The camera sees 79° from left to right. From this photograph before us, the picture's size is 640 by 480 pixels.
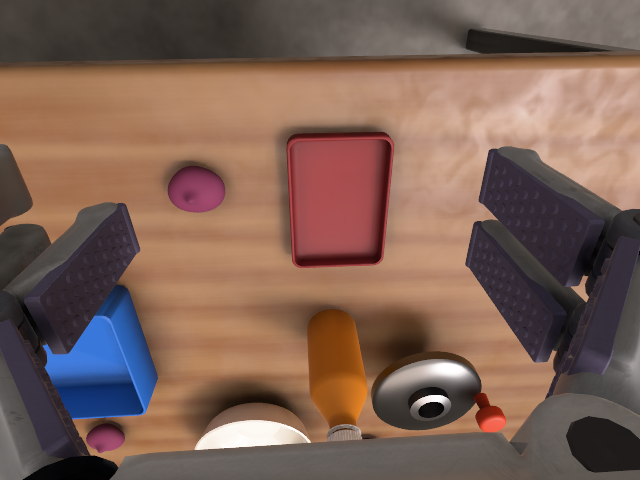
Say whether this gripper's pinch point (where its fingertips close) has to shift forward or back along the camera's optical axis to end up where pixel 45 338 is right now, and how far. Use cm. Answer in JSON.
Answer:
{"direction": "back", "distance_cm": 3.9}

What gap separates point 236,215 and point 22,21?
100.9 cm

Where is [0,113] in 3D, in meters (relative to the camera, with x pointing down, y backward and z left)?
(-0.100, -0.309, 0.254)

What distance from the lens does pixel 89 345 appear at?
17.31 inches

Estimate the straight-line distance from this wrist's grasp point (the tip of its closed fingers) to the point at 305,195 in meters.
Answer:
0.231

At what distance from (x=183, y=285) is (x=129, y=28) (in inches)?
34.32

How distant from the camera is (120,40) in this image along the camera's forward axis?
98.3 centimetres

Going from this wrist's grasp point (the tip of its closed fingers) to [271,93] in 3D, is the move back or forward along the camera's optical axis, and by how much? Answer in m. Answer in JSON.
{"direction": "forward", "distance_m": 0.183}

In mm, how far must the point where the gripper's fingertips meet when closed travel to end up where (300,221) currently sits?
243

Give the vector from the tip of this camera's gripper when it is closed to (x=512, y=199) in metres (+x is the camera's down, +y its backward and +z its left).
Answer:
(-0.005, 0.020, -0.059)

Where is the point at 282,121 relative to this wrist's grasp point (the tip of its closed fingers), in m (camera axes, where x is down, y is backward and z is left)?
(-0.093, -0.195, 0.027)

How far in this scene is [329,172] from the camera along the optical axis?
13.71 inches

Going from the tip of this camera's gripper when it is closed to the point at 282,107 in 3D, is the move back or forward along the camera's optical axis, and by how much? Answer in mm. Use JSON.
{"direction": "forward", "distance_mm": 189}

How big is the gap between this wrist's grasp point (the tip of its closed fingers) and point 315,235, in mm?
251

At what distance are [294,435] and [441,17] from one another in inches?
40.22

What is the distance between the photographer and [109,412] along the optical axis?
1.434 ft

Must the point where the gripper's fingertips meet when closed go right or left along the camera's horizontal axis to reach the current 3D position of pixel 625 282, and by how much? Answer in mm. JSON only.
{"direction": "right", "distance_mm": 55}

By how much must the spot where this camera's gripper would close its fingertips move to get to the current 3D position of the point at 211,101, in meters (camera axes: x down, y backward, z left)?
(-0.105, -0.183, 0.083)

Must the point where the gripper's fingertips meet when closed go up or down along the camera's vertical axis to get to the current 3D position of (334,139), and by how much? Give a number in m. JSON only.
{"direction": "up", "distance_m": 0.076}

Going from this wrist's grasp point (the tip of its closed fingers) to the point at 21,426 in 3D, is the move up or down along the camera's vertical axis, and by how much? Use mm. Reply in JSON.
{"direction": "down", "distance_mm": 35}
